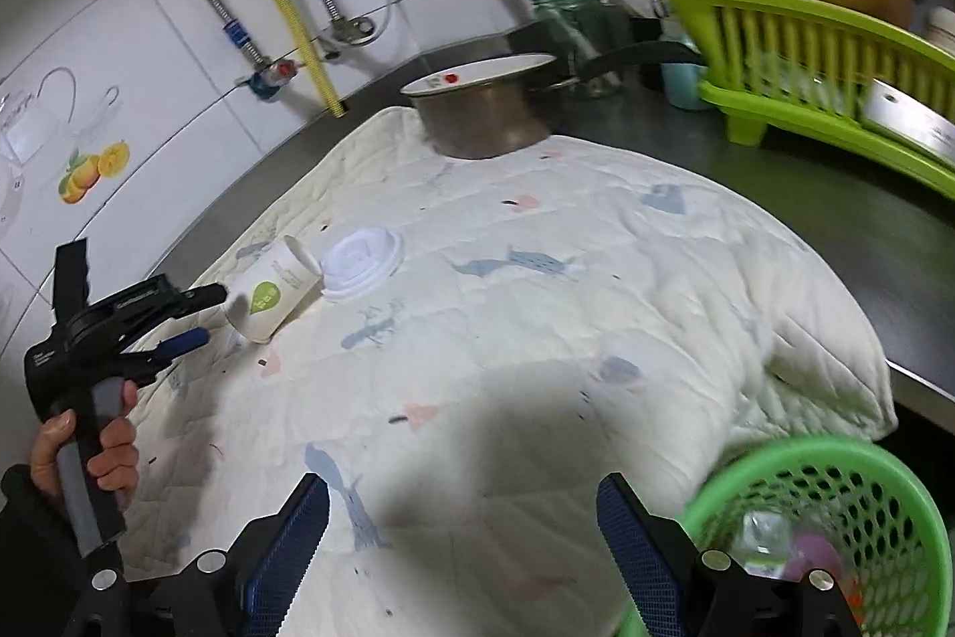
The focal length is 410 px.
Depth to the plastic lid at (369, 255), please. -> 14.2 inches, roughly.
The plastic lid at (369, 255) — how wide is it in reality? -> 3.3 inches or so.
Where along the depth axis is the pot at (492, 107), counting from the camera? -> It's about 14.3 inches away.
